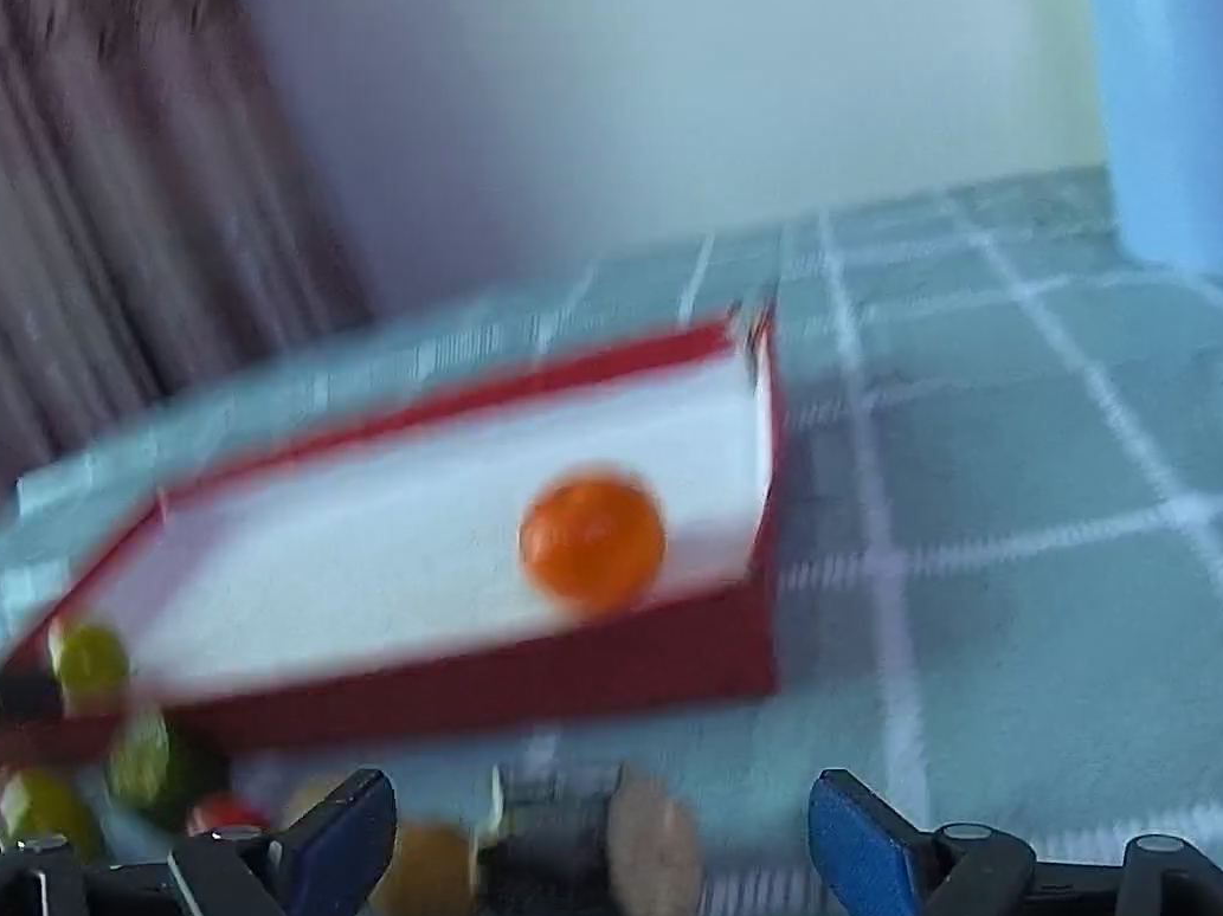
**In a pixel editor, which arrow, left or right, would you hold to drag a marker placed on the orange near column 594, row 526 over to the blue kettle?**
right

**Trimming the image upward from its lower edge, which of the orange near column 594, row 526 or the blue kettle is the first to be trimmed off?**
the orange

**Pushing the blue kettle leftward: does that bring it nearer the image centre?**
yes

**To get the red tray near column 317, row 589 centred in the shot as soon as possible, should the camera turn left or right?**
left

